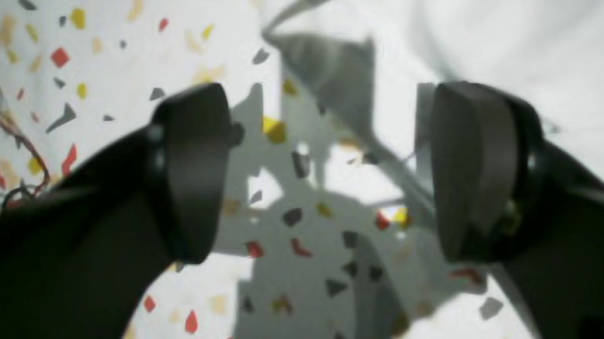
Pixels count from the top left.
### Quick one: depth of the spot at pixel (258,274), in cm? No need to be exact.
It's 22cm away.

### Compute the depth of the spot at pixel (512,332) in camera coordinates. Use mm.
Looks like 168mm.

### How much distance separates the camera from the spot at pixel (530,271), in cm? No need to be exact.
It's about 8cm away.

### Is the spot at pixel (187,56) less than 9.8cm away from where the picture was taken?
Nope

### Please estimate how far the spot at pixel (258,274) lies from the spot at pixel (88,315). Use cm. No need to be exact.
Around 15cm.

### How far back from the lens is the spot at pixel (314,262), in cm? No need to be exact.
The depth is 20cm.

